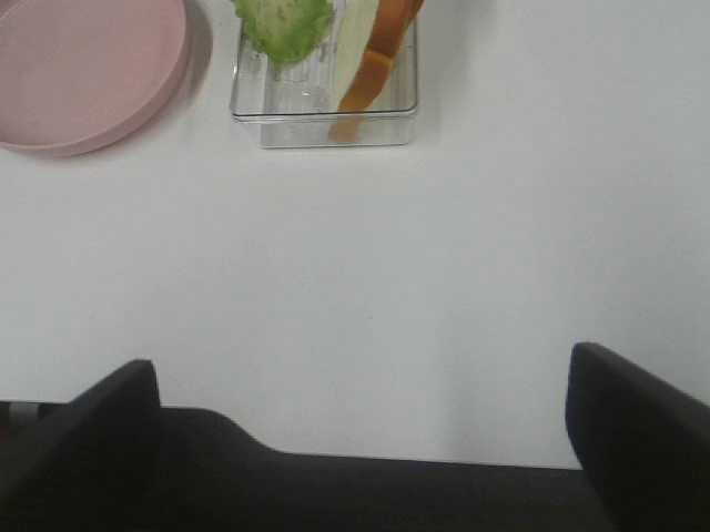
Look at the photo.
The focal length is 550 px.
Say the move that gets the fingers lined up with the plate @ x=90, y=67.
0.208 m left; 0.046 m up.
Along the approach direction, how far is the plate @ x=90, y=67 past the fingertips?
0.382 m.
